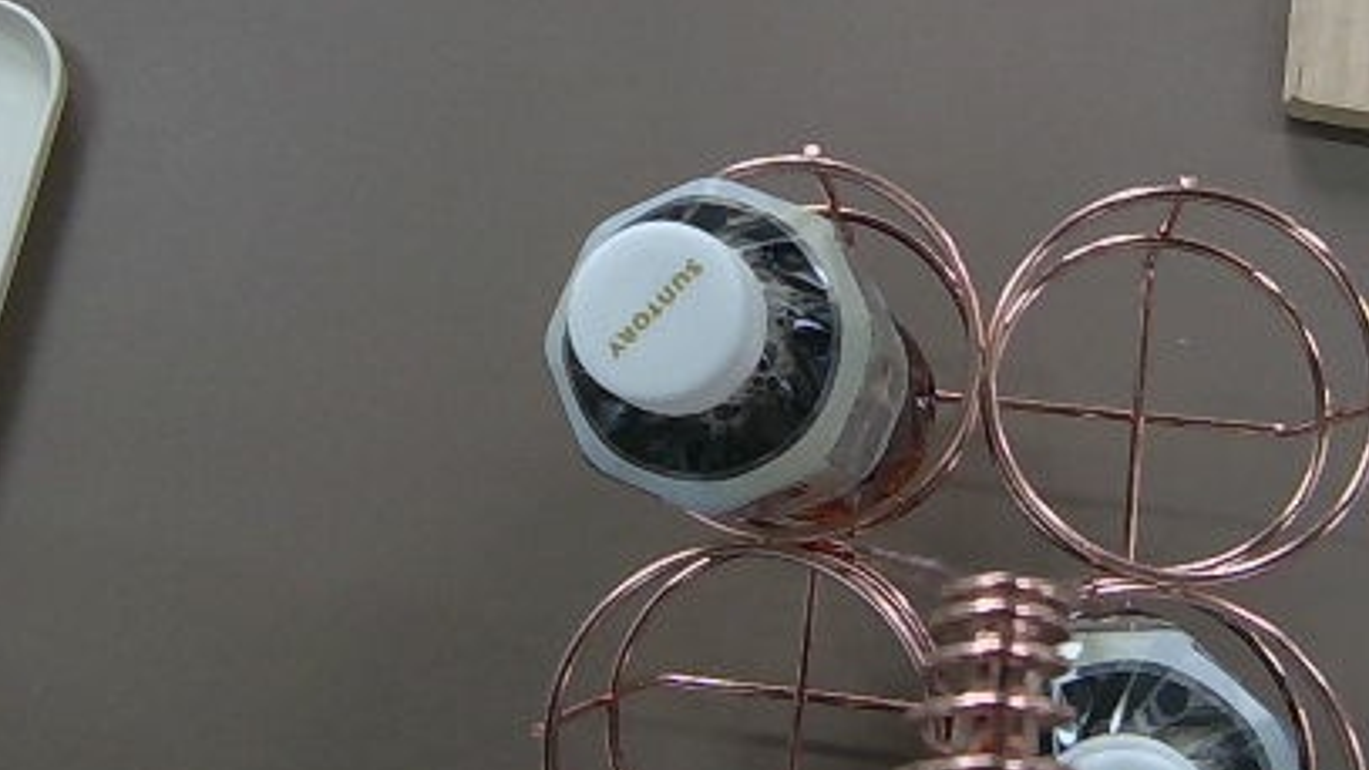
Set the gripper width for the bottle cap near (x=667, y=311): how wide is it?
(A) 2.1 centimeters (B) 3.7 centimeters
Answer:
B
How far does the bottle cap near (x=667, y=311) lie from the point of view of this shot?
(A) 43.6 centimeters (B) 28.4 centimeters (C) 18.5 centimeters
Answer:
B
